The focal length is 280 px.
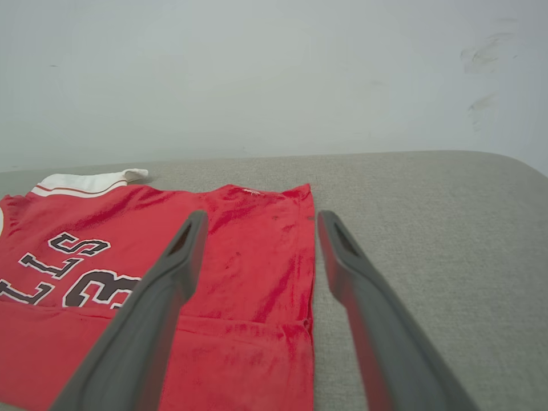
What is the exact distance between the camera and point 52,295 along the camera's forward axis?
0.802 feet

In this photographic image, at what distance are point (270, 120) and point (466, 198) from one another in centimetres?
39.4

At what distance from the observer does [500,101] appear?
1.776 ft

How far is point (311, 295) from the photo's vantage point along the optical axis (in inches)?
9.12

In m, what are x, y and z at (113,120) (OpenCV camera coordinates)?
(-0.368, -0.197, 0.619)

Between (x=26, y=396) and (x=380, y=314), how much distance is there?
25.7 centimetres

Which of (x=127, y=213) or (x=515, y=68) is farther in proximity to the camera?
(x=515, y=68)

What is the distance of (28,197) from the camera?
14.93 inches

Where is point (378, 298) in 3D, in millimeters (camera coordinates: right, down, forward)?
(27, 24, 73)

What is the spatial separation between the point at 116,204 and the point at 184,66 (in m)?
0.344

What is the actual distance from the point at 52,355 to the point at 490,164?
55.4cm

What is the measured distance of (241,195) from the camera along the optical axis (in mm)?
345

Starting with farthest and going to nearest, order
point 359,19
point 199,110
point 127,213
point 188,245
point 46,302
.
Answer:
point 199,110 > point 359,19 > point 127,213 > point 46,302 > point 188,245

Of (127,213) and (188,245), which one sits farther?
(127,213)

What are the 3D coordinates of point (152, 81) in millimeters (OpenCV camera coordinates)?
(-254, -260, 566)

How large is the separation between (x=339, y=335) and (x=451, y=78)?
0.542 meters

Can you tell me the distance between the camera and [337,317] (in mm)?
220

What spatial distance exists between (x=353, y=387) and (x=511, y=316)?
13.6 cm

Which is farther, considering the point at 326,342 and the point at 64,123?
the point at 64,123

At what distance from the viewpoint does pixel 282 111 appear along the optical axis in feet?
1.923

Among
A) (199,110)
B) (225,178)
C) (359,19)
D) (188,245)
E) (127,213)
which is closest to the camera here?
(188,245)

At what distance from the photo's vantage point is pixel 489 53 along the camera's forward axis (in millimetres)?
498

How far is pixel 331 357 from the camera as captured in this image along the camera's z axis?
19.6 centimetres
